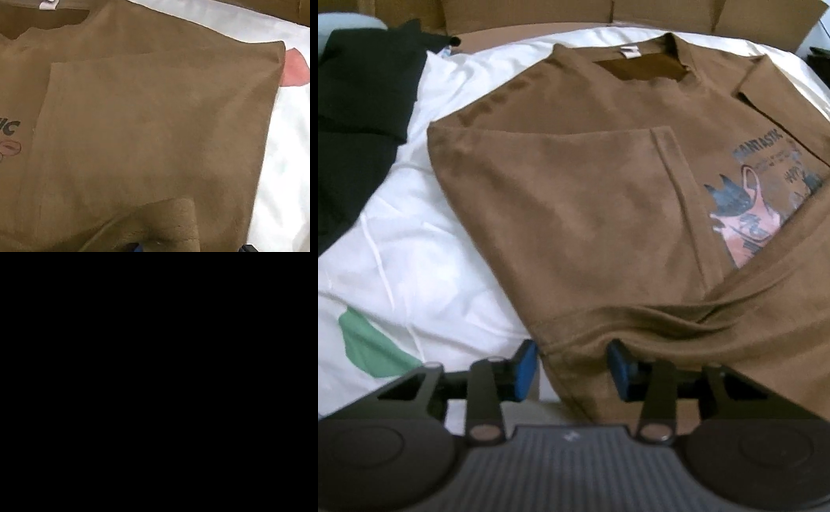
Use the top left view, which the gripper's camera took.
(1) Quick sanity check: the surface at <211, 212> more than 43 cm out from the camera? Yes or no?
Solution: no
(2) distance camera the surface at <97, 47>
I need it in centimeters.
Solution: approximately 30 cm
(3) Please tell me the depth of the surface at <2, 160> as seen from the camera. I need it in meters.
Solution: approximately 0.23 m
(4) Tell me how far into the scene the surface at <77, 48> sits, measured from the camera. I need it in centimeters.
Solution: approximately 31 cm
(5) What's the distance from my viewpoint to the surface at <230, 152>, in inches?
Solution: approximately 8 in
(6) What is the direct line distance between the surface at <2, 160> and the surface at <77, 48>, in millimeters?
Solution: approximately 131 mm
